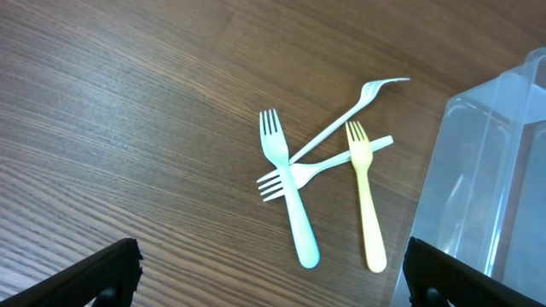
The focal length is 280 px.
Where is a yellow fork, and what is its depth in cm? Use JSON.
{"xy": [359, 141], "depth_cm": 29.3}
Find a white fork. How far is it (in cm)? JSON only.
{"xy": [304, 170], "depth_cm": 27.6}
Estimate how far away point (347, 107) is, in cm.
30.5
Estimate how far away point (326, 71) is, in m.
0.305
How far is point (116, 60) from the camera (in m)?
0.256
